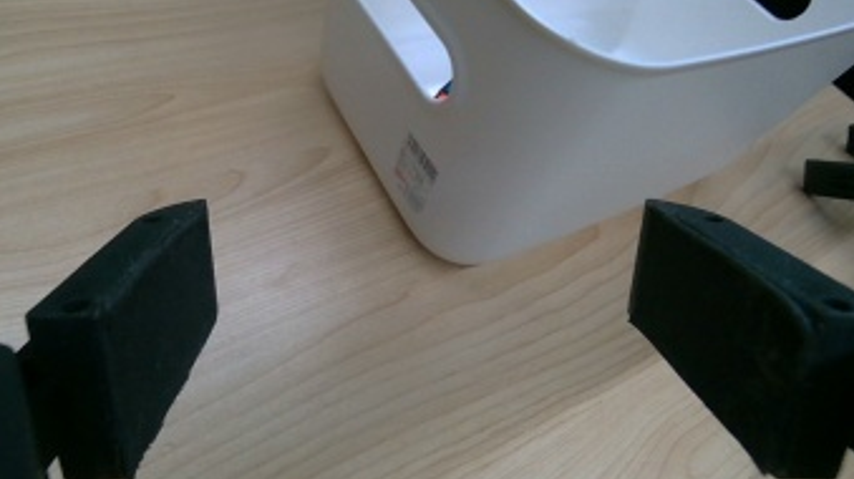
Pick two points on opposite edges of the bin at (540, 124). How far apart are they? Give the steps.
Physical size ≈ 25.0 cm
Edges: (326, 80), (835, 80)
Size in the image = 835 − 326 = 509 px
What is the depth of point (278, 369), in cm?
23.5
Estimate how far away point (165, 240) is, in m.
0.081
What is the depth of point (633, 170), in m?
0.245
